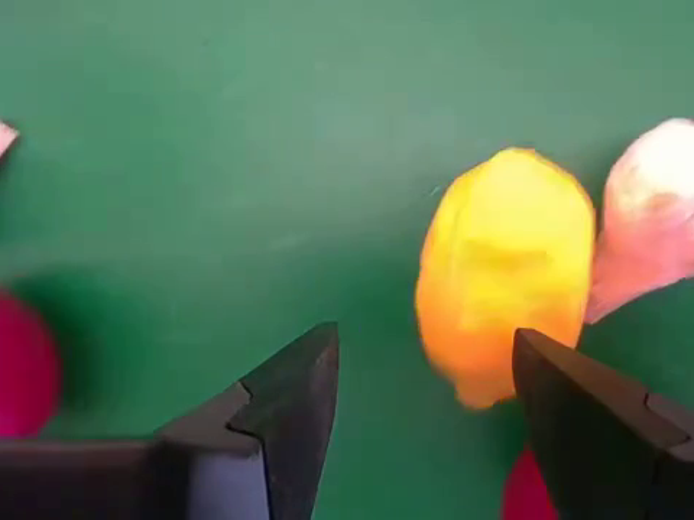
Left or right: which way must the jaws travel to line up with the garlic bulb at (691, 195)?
right

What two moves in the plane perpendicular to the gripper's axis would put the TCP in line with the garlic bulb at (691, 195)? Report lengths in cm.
right: 6.3 cm, then up: 3.2 cm

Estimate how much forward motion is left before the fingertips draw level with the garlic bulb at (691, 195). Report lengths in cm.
~1.5 cm

